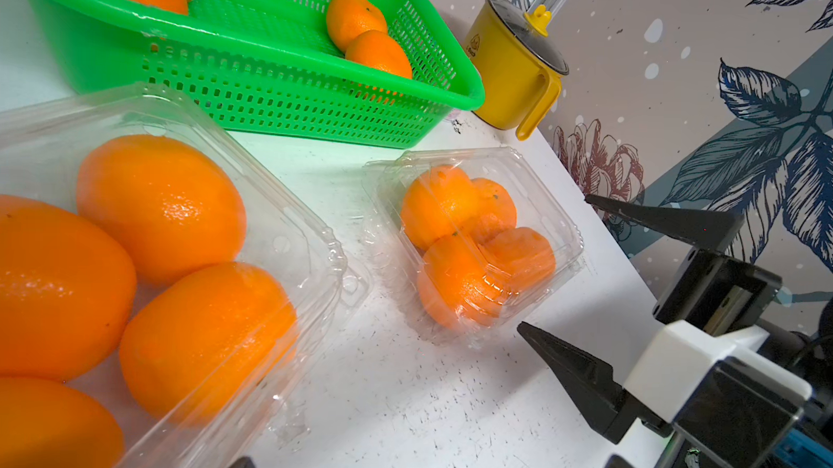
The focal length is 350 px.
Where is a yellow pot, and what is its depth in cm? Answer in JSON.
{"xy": [521, 65], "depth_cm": 51.8}
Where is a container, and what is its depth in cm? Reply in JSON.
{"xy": [392, 269], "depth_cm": 31.7}
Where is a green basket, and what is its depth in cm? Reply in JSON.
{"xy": [248, 54], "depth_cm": 21.7}
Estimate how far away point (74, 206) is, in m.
0.204
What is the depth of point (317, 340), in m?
0.241
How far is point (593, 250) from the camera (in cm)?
57.7
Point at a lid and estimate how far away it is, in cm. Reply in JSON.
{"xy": [511, 15], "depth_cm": 53.0}
